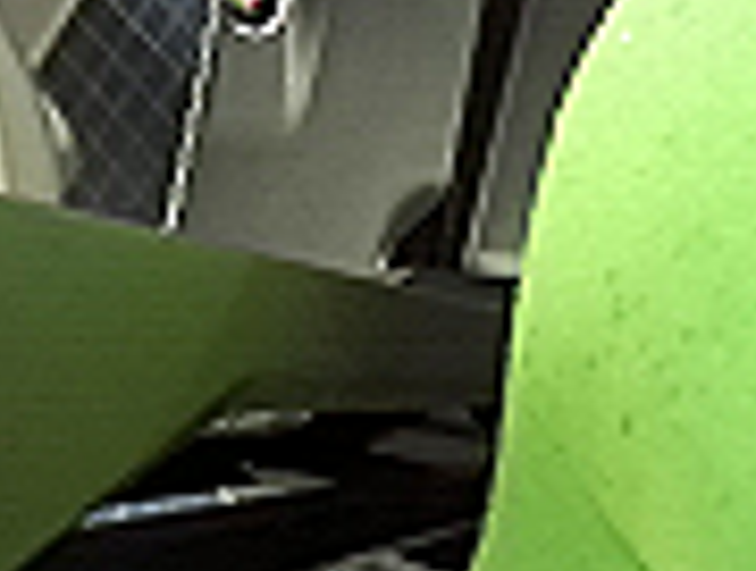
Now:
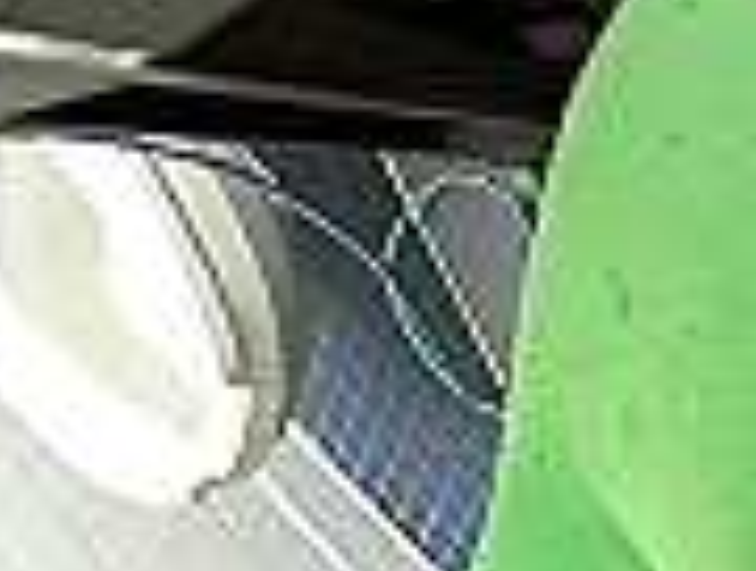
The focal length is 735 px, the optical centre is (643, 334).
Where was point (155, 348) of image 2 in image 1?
out of view
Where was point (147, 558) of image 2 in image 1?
out of view
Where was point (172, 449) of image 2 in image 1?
out of view
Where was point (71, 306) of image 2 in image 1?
out of view
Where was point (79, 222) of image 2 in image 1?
out of view
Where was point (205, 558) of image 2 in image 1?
out of view
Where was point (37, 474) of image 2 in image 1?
out of view
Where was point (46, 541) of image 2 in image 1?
out of view
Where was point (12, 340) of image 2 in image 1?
out of view
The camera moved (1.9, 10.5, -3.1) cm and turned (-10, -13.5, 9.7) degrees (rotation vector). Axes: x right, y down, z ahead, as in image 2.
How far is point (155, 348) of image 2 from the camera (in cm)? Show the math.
Same point in image 1: out of view, so can't triangulate
Depth ≈ 76.6 cm
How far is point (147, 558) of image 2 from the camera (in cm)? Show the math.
Same point in image 1: out of view, so can't triangulate
Depth ≈ 96.4 cm
